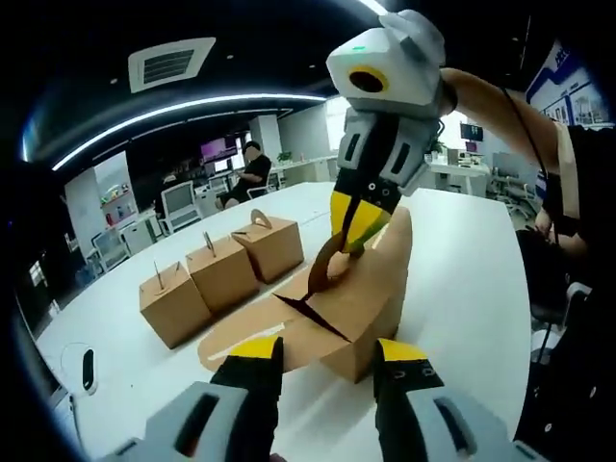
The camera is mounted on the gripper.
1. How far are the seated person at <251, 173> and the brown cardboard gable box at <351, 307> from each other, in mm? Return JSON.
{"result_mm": 2509}
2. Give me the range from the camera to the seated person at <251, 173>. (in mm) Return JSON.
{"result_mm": 2287}
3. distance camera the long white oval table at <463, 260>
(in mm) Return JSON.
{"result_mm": 316}
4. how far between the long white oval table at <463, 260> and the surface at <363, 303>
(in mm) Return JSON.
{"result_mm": 282}
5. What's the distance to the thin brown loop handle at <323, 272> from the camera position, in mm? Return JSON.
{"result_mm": 166}
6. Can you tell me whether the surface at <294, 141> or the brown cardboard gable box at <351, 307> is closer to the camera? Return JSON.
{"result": "brown cardboard gable box at <351, 307>"}
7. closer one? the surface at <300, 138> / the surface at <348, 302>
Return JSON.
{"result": "surface at <348, 302>"}
